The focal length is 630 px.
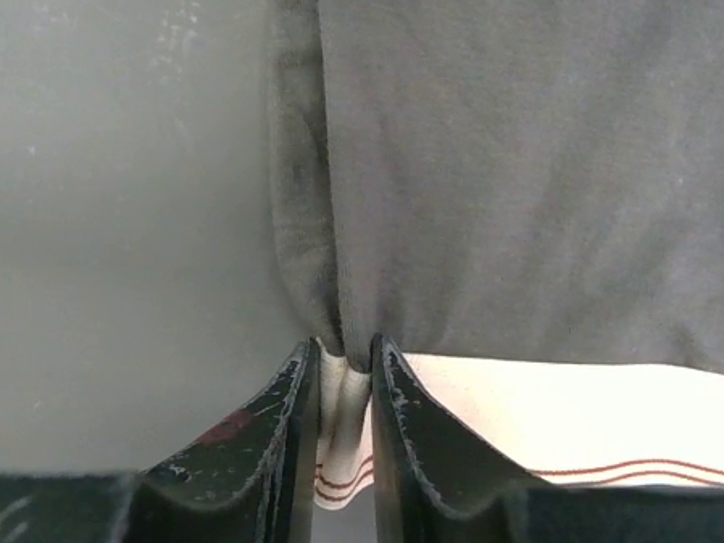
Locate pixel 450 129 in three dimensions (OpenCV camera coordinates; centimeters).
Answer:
(2.0, -3.2, 14.3)

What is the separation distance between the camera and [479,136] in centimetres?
14.4

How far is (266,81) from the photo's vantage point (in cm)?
13.7

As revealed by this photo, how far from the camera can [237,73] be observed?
5.34 inches

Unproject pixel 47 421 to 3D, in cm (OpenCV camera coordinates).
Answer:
(-7.2, 3.5, 14.4)

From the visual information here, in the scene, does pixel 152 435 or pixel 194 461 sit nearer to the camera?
pixel 194 461

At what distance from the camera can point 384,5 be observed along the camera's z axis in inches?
5.33

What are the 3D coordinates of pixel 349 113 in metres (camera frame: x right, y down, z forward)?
(-0.003, -0.035, 0.139)

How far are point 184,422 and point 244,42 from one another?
8.9 centimetres

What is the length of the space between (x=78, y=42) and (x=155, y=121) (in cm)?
2.1

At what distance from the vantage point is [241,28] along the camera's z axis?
0.134 m

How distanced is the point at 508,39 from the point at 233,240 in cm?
7.7

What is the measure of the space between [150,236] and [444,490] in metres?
0.096

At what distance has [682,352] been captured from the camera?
163 mm

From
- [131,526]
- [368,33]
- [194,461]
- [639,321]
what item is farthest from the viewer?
[639,321]

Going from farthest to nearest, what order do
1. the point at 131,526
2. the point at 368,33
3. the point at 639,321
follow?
the point at 639,321 → the point at 368,33 → the point at 131,526

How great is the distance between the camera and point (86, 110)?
0.131 meters

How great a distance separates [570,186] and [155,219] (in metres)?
0.096

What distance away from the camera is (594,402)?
0.540 ft

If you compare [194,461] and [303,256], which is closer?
[194,461]

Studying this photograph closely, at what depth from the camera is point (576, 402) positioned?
0.164 meters

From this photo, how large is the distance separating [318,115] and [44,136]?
5.7cm
